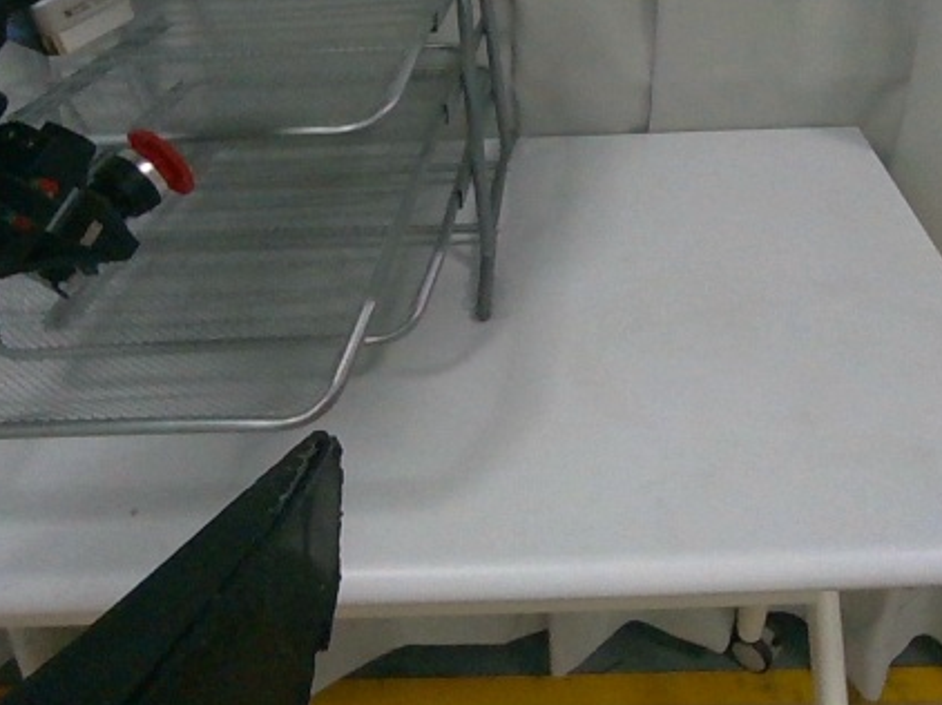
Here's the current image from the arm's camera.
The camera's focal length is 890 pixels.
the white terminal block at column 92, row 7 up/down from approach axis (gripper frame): Down 25 mm
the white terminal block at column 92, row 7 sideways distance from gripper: Left 204 mm
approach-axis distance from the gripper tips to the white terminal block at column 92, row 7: 263 mm
